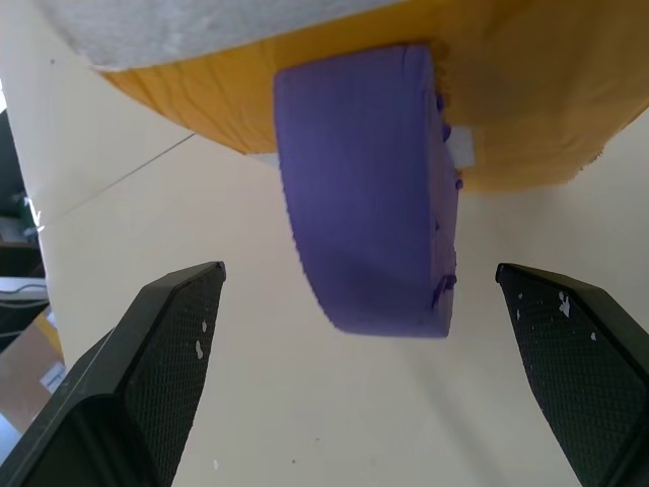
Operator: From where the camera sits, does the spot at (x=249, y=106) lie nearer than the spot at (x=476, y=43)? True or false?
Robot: False
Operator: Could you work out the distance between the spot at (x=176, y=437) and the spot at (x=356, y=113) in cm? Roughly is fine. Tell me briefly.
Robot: Around 7 cm.
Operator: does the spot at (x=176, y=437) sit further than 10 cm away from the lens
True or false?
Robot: False
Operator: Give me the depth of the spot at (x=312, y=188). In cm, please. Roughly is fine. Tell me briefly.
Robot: Roughly 7 cm from the viewpoint.
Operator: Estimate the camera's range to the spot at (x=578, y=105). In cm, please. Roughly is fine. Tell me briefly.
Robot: Its depth is about 8 cm.
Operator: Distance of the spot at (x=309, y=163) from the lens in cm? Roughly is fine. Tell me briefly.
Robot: Close to 7 cm.
